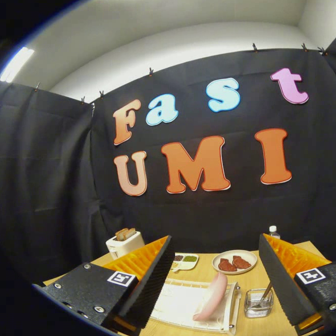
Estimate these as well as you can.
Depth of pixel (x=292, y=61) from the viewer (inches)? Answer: 23.0 inches
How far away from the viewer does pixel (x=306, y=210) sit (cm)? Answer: 55.2 centimeters
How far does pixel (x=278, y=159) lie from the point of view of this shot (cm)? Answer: 63.6 centimeters
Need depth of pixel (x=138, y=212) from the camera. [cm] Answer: 100.6 centimeters
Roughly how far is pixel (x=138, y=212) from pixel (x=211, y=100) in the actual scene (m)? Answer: 0.861 meters
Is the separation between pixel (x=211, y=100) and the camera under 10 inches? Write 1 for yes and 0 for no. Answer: 0
